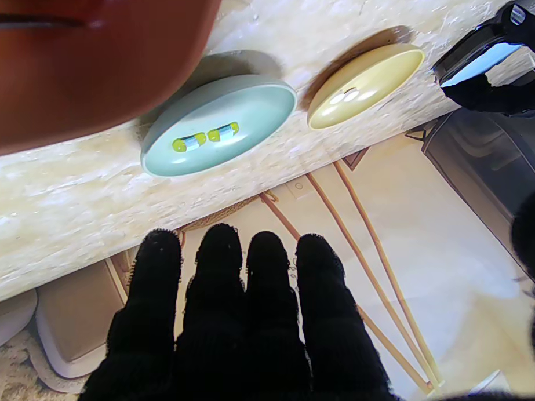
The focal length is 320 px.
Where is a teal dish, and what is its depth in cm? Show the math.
Location: (229, 115)
Opposite edges: (141, 160), (289, 86)
Size in the image = sqrt((289 - 141)**2 + (160 - 86)**2) = 165 px
Physical size ~ 9.1 cm
Depth = focal length * physical size / size in the image = 320 * 9.1 / 165 = 17.6 cm
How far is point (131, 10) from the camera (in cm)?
8.4
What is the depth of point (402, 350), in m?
0.531
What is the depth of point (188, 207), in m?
0.412
